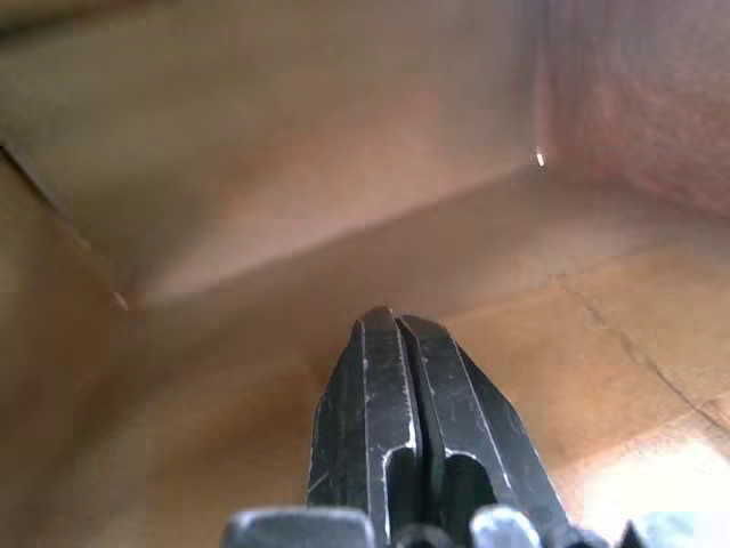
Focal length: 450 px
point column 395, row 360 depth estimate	73 mm
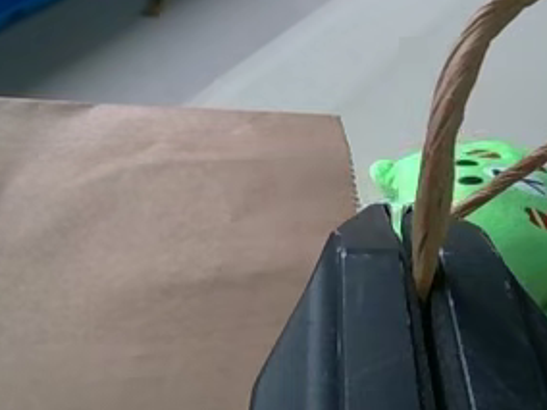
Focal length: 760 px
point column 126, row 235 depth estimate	151 mm
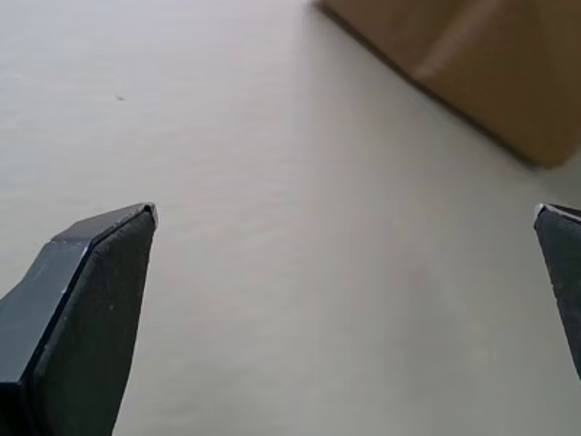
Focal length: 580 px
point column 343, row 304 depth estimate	138 mm
